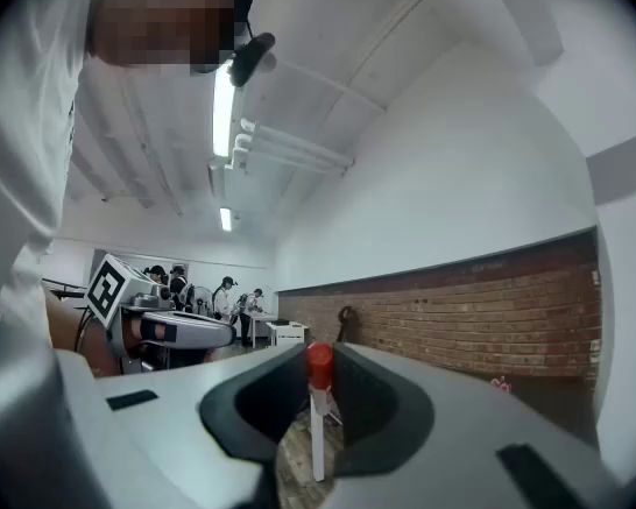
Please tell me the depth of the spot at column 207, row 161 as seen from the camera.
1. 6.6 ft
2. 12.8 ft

1

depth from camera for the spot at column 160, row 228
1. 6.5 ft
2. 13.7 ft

2

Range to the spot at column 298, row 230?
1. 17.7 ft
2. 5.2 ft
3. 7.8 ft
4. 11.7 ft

4

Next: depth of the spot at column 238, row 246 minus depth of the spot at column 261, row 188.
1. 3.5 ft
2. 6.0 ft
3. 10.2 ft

2

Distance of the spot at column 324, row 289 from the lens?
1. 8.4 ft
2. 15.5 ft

1

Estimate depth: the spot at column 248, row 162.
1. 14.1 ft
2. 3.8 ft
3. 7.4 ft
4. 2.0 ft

3

